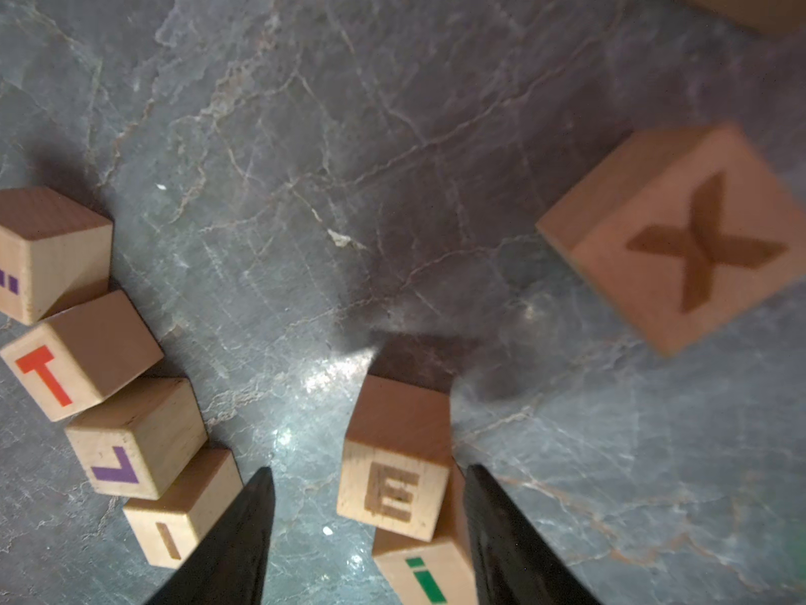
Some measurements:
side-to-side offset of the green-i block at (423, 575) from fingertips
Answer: Right: 0.7 inches
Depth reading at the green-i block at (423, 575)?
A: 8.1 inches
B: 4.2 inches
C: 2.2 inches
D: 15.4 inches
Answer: B
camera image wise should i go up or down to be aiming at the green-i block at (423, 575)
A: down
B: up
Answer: A
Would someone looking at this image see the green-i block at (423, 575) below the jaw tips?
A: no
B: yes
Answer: B
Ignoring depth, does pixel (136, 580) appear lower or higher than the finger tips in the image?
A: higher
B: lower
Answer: B
